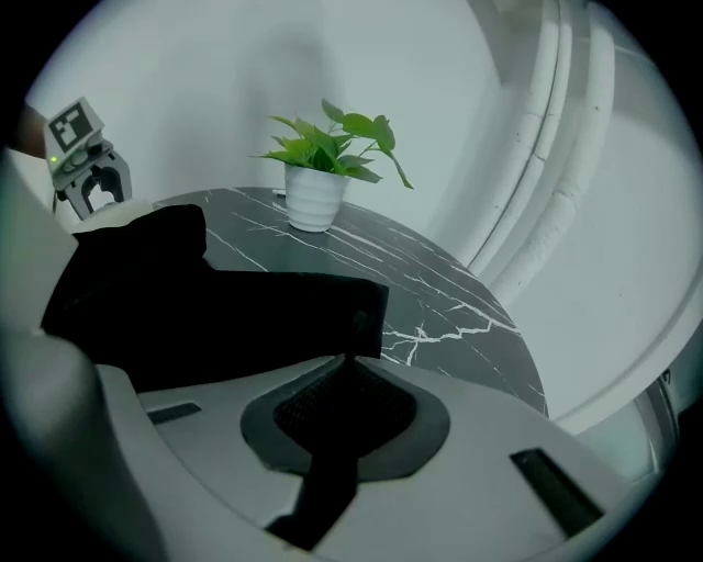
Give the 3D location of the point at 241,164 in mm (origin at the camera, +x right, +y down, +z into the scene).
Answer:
(-317, -332, 370)

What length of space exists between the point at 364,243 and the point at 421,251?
0.451 feet

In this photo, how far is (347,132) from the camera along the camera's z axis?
0.706 ft

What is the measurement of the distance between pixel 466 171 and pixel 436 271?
27.90 inches

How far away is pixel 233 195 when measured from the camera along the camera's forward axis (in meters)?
0.332

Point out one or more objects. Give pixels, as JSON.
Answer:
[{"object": "bag", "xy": [208, 313]}]

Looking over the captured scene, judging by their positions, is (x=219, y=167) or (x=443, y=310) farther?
(x=219, y=167)

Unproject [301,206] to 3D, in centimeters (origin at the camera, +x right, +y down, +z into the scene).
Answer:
(-7.5, -10.9, 23.5)

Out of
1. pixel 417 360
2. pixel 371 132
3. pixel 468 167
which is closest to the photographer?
pixel 417 360

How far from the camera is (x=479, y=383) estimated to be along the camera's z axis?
12.4 centimetres

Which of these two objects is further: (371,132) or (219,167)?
(219,167)

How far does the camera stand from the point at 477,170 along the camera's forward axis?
0.591 m

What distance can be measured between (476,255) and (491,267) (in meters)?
0.066

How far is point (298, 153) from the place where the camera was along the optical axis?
18.8 cm

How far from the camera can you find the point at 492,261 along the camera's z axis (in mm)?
440

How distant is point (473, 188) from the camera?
646 millimetres

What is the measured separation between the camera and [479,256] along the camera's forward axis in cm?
47.3

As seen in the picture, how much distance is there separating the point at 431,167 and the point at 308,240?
639 millimetres
